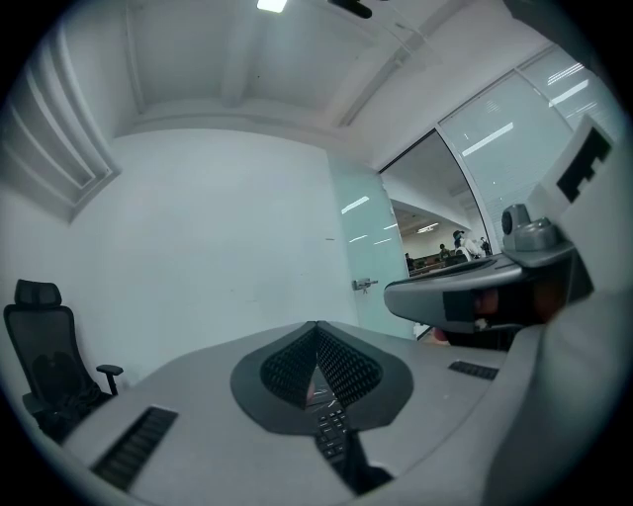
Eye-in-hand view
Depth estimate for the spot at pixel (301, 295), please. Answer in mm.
1045 millimetres
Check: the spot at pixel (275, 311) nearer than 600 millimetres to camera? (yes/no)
no
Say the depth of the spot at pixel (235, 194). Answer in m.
1.013 metres
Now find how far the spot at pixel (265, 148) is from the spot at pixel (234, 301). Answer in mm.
1355 millimetres
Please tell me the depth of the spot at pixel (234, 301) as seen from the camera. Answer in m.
0.851 metres
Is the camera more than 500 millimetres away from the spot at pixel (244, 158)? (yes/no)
yes
